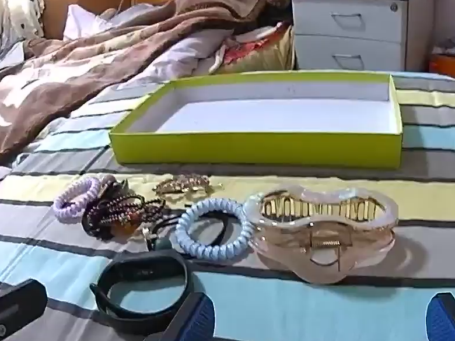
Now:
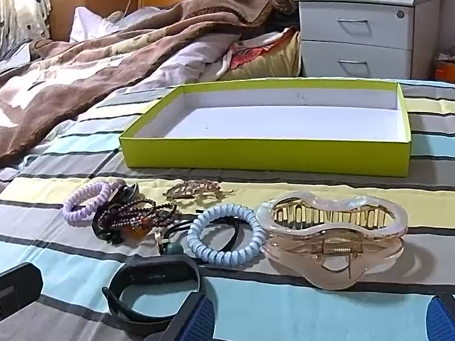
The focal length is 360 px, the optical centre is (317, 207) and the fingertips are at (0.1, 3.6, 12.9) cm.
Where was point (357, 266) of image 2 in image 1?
[346, 260]
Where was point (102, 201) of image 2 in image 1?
[92, 198]
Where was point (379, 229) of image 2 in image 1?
[369, 222]
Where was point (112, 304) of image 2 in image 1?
[100, 301]
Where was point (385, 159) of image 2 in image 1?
[376, 151]
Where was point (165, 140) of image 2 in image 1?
[156, 135]
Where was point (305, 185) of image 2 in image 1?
[295, 178]
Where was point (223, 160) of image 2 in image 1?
[213, 154]
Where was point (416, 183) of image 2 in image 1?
[408, 175]
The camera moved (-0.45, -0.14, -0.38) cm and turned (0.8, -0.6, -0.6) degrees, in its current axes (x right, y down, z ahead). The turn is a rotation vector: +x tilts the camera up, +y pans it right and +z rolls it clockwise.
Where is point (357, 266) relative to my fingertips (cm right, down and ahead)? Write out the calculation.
Same point in image 1: (346, 260)
Lens distortion: small
With the camera's turn undone = (346, 260) rotated by (-0.8, 0.6, 0.6) degrees = (349, 266)
Disparity in x = 349 - 357 = -8 px, too small to triangulate
Estimated depth: about 20.7 cm
Right of the camera = (x - centre x) * depth / focal length = (357 - 317) * 20.7 / 360 = 2.3 cm
Down from the camera = (y - centre y) * depth / focal length = (266 - 207) * 20.7 / 360 = 3.4 cm
Offset = (right, down, depth) - fingertips = (2.3, 3.4, 20.7) - (0.1, 3.6, 12.9) = (2.2, -0.2, 7.8) cm
Would the fingertips close on that exact spot? no
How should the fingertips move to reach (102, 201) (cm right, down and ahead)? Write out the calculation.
Same point in image 1: (92, 198)
Lens distortion: too large to triangulate
Estimated depth: about 27.4 cm
Right of the camera: about -18.8 cm
Down from the camera: about -0.5 cm
Offset = (right, down, depth) - fingertips = (-18.8, -0.5, 27.4) - (0.1, 3.6, 12.9) = (-18.9, -4.1, 14.5) cm
Would the fingertips close on that exact spot? no
